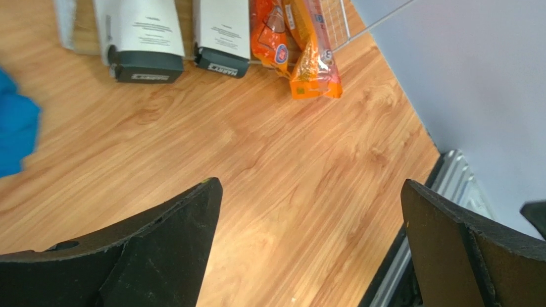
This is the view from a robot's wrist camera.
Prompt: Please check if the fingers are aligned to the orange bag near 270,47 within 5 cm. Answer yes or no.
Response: no

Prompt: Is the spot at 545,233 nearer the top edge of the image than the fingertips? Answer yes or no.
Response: no

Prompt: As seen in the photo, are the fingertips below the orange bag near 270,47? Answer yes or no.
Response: yes

